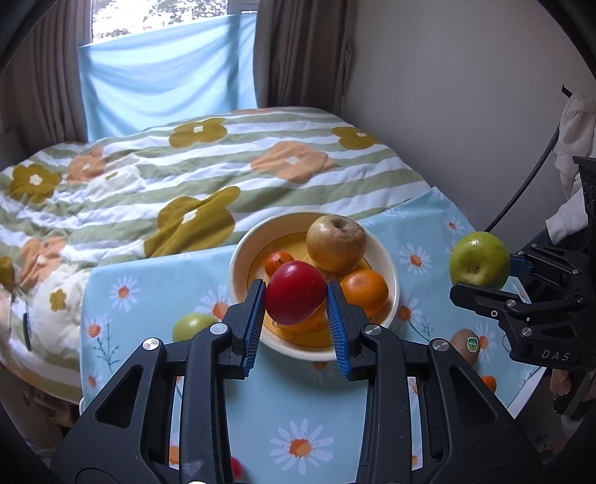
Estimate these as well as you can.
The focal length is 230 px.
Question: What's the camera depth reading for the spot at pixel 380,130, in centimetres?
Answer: 111.3 centimeters

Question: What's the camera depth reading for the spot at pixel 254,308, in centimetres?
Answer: 9.6 centimeters

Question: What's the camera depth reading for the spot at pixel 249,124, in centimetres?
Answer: 95.0 centimeters

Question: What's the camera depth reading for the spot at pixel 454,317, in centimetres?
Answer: 25.6 centimeters

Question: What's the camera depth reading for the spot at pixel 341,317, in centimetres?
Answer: 8.8 centimeters

